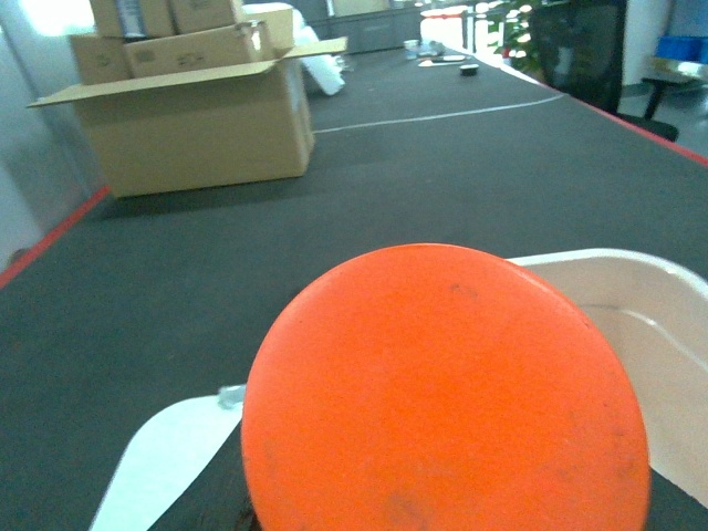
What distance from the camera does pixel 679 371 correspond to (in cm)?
30.6

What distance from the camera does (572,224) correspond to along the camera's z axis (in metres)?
0.703

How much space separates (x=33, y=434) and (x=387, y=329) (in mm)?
563

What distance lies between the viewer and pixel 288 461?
0.063 meters

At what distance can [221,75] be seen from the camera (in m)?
0.803

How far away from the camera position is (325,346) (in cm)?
7.0

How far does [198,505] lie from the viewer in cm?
6.9

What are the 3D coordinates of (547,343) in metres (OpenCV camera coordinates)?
(0.028, 0.010, 0.068)

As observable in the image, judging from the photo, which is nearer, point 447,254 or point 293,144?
point 447,254

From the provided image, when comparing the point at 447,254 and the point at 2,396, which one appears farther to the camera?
the point at 2,396

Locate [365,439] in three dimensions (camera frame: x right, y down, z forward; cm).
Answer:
(0.0, 2.3, 6.2)

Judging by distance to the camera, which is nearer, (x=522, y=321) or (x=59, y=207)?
(x=522, y=321)

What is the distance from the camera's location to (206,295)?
656 millimetres

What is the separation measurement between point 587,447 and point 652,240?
696mm

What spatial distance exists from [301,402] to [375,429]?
0.040ft

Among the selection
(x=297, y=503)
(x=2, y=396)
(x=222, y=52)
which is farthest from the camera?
(x=222, y=52)

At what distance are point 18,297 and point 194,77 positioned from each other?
0.491m

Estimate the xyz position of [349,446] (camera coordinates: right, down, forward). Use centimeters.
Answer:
(-0.2, 2.4, 6.2)

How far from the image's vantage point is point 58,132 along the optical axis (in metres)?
1.027

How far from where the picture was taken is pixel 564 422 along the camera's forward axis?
62 mm

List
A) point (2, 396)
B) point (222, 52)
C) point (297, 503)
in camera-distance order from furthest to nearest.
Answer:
point (222, 52)
point (2, 396)
point (297, 503)

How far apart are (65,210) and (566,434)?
1201 millimetres

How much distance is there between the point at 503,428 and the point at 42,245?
106.8 cm
